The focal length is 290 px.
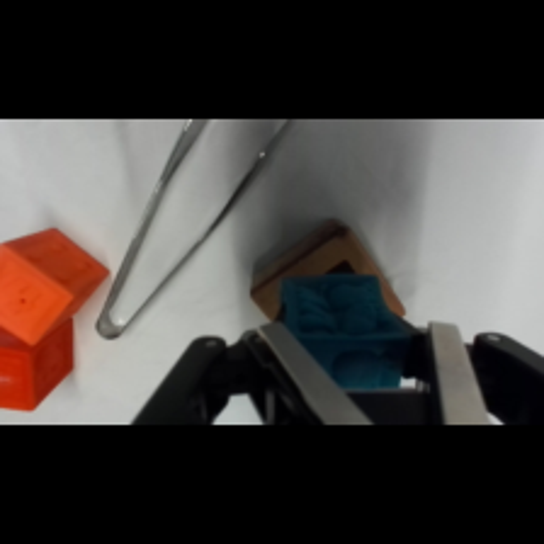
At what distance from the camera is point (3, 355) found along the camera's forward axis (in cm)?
21.6

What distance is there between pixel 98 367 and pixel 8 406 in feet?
0.212

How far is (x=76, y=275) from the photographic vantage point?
0.217 metres

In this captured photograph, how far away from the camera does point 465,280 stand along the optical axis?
0.828 feet

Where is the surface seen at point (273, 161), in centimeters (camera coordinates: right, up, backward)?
(0.0, 8.6, -22.1)

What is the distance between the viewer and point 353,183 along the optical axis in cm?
22.6

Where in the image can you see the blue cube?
(346, 329)

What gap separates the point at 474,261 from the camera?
247 millimetres

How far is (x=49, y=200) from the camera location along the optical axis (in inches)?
8.96

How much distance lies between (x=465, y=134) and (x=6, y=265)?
334 mm

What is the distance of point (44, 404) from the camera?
287mm

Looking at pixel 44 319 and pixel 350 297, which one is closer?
pixel 350 297

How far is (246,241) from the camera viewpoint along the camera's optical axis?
0.239 m

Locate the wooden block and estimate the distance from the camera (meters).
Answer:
(329, 248), 0.201 meters

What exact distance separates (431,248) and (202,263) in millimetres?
190

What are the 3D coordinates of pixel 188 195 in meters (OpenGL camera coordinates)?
(-0.066, 0.062, -0.228)

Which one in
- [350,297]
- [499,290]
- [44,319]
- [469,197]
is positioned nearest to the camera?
[350,297]

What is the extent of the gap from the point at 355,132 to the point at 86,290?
232 millimetres

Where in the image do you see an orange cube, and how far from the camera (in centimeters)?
(42, 309), 20.5 centimeters

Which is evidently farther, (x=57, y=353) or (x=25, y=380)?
(x=57, y=353)
